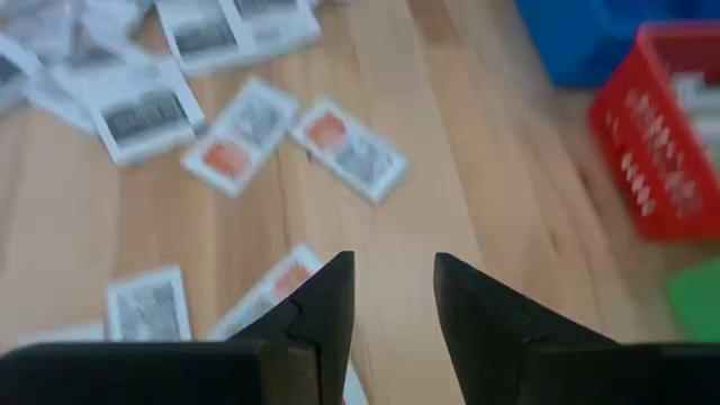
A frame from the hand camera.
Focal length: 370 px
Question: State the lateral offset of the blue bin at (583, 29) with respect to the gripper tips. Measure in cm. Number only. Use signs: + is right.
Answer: 11.3

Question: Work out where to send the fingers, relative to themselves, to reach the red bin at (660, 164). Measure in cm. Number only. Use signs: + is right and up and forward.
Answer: (14.1, 0.9, 8.4)

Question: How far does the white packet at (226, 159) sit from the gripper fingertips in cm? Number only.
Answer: 12.1

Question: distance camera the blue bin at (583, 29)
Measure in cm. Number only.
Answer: 20.3

